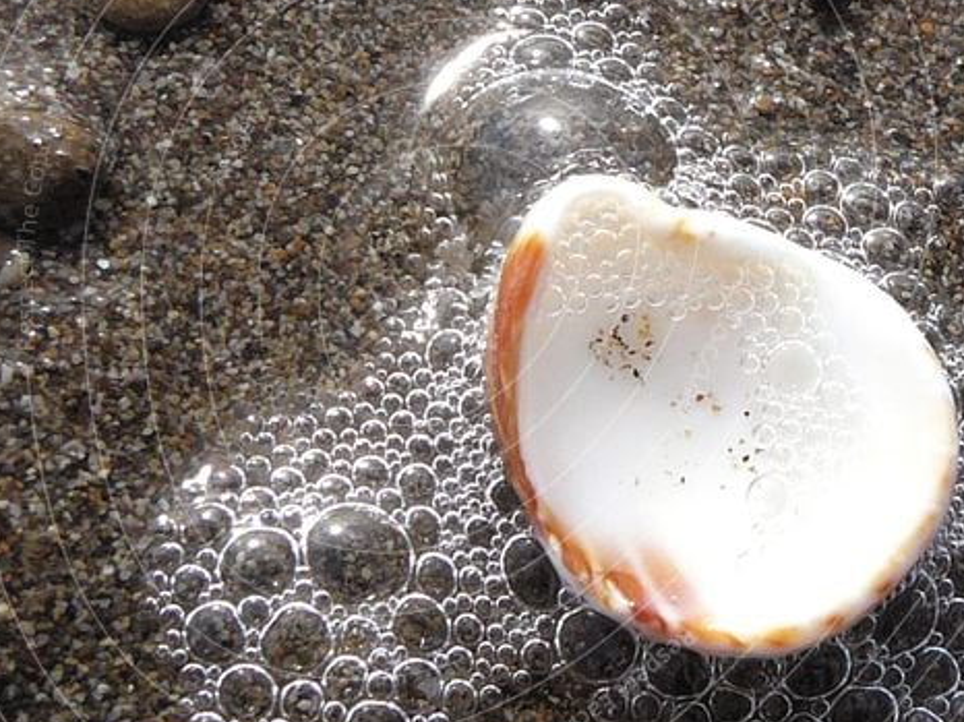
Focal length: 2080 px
Measure the straight-line distance from the dark rounded stone at (23, 160) to the white seashell at (714, 420).

Around 6.1 cm, point to point.

the white seashell at (714, 420), width

Something like 3.3 cm.

